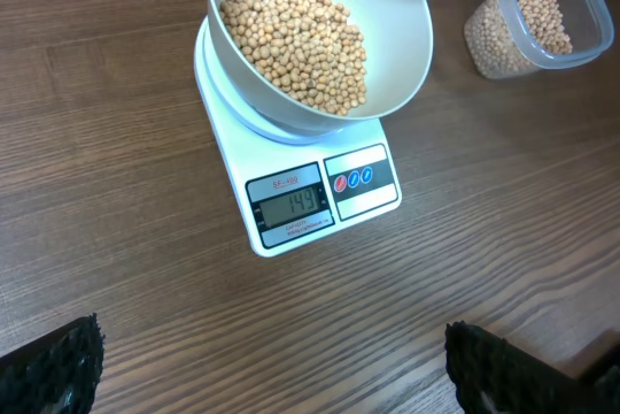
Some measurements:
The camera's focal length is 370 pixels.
the white bowl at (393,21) along-axis offset from the fingertips (cm): 26.4
fingertips → the white scale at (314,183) (cm): 22.3
the display distance along gripper axis (cm): 20.2
the display left-right offset relative to the gripper (cm; positive means right): +0.9
the white bowl offset from gripper (L/R) (cm; positive means right): +8.8
required vertical fingertip shift to the white bowl, wrist frame (cm; count down as positive): -7.6
